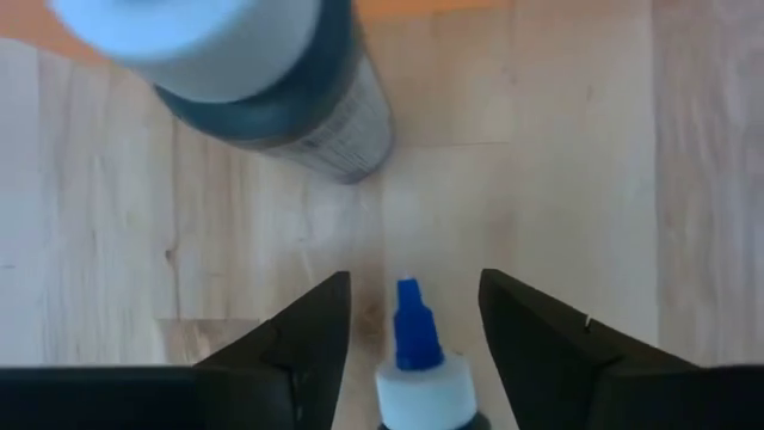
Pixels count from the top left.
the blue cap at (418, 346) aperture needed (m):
0.011
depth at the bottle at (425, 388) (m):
0.101
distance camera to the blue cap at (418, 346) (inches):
4.2
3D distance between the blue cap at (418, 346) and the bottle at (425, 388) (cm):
1.1
